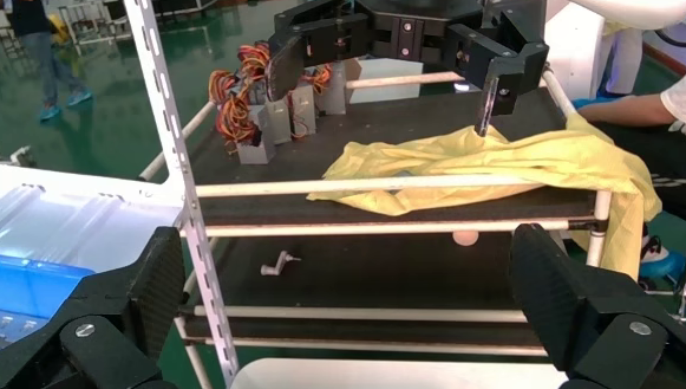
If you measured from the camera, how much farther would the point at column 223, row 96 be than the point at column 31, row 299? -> 113 cm more distance.
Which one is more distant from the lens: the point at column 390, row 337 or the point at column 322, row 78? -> The point at column 322, row 78, it's more distant.
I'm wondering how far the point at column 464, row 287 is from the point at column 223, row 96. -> It's about 91 cm.
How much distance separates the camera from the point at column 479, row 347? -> 128 cm, roughly.
